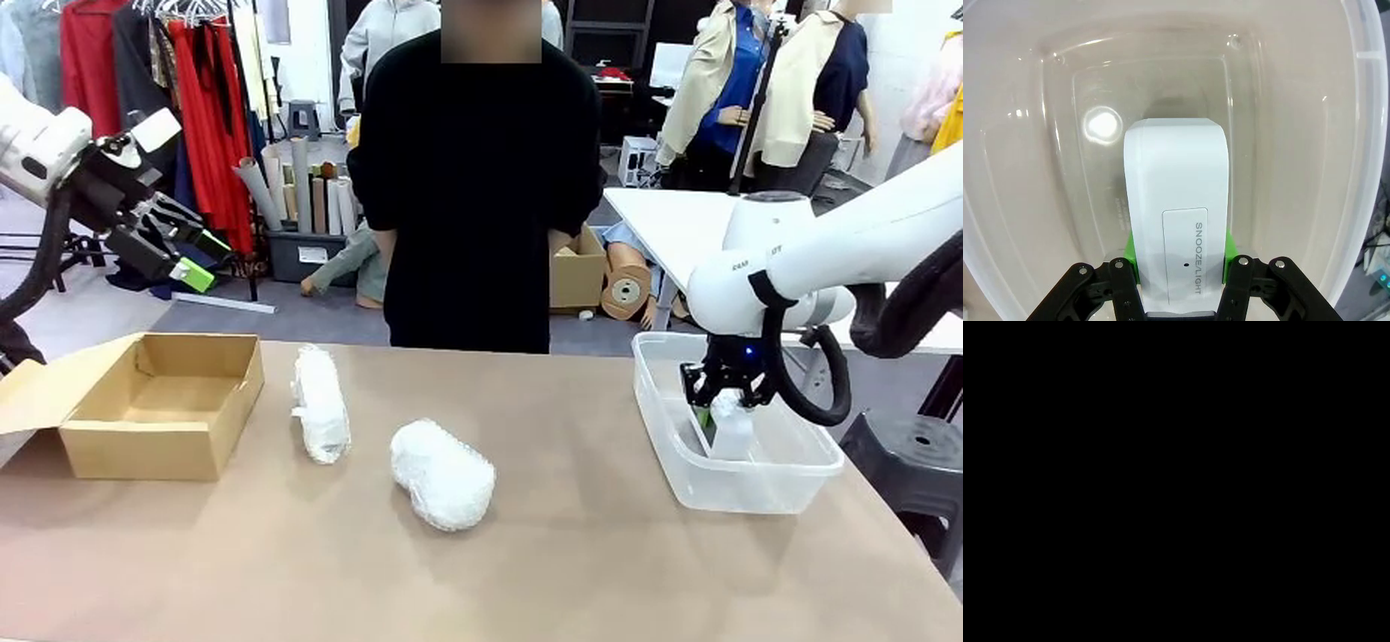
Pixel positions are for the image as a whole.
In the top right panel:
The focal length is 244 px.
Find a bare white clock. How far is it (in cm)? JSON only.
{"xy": [1177, 214], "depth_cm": 11.3}
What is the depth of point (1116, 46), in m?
0.156
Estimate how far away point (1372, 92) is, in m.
0.081
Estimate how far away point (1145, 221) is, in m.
0.112
